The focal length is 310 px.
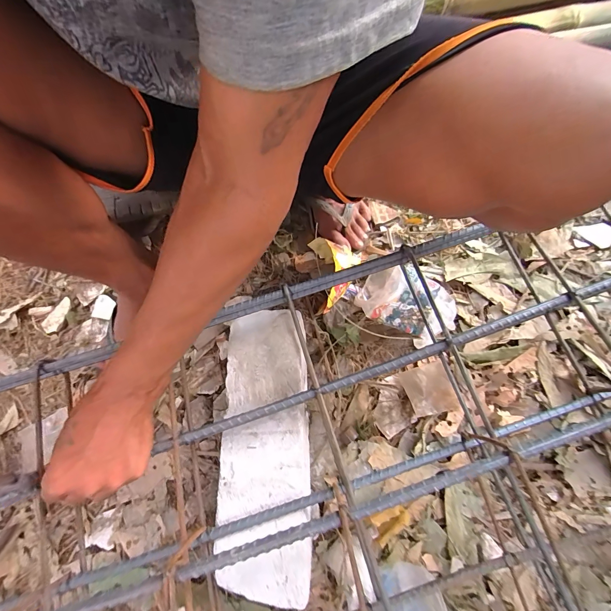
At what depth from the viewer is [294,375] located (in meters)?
0.395

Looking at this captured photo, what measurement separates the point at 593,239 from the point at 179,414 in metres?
0.754

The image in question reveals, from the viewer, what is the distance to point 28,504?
0.436 meters

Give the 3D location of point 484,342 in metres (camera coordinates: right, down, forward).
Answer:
(0.280, 0.057, 0.483)

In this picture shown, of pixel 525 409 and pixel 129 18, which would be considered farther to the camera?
pixel 525 409

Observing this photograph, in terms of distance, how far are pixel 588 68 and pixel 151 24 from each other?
27.9 centimetres

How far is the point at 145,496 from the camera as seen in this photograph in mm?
434

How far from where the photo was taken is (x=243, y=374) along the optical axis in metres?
0.402

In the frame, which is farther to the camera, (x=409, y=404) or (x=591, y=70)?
(x=409, y=404)

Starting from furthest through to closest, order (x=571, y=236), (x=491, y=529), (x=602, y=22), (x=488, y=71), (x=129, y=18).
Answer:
1. (x=602, y=22)
2. (x=571, y=236)
3. (x=491, y=529)
4. (x=488, y=71)
5. (x=129, y=18)

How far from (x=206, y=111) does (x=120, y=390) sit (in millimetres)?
267

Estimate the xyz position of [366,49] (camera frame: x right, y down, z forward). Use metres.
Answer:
(0.037, -0.154, 0.186)

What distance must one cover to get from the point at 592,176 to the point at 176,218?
0.300 meters

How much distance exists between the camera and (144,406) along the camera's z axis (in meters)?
0.326

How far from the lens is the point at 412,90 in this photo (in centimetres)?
27.2

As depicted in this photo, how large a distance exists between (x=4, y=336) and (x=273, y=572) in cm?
58.0

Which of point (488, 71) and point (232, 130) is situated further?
point (488, 71)

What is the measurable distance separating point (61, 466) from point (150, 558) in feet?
0.459

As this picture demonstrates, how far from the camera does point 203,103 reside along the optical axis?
199mm

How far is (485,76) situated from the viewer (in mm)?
239

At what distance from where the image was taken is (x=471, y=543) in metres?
0.371

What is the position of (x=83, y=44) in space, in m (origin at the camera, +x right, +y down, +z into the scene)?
(-0.140, -0.165, 0.196)

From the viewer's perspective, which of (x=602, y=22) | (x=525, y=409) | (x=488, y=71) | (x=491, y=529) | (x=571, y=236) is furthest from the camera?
(x=602, y=22)
